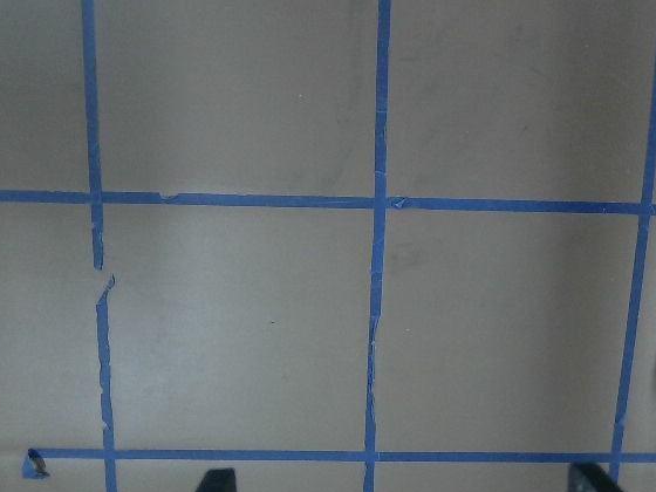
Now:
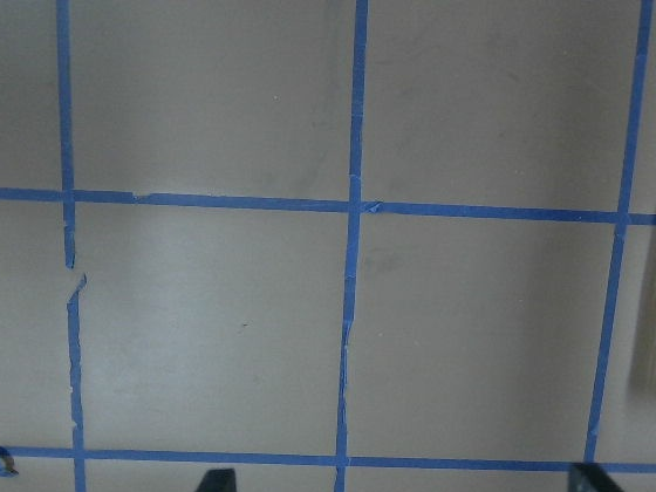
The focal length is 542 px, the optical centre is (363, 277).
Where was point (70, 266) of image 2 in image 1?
[99, 267]
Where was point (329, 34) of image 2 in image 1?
[353, 32]
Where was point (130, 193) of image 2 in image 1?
[157, 194]
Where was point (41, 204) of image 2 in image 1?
[69, 206]
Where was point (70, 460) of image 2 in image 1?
[101, 461]
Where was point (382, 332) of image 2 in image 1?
[409, 327]
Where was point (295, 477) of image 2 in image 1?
[324, 473]
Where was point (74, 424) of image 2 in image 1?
[104, 425]
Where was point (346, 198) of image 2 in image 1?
[371, 194]
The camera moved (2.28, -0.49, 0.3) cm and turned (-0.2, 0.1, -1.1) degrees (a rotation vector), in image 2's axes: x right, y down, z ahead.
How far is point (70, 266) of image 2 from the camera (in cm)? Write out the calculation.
Match in image 1: (99, 267)
Lens distortion: small
Without the rotation = (99, 267) rotated by (0.2, -0.1, 1.1) degrees = (98, 260)
Parallax in x = 98 - 70 = 28 px
Pixels from centre = 98 - 363 = -265 px
Depth = (focal length * move right - pixels from centre * move ahead) / parallax = (542 * 2.28 - (-265) * 0.3) / 28 = (1235.76 - (-79.5)) / 28 = 1315.26 / 28 = 47.0 cm
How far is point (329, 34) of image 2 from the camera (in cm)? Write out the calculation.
Match in image 1: (353, 32)
Lens distortion: small
Without the rotation = (353, 32) rotated by (0.2, -0.1, 1.1) degrees = (357, 30)
Parallax in x = 357 - 329 = 28 px
Pixels from centre = 357 - 363 = -6 px
Depth = (focal length * move right - pixels from centre * move ahead) / parallax = (542 * 2.28 - (-6) * 0.3) / 28 = (1235.76 - (-1.8)) / 28 = 1237.56 / 28 = 44.2 cm
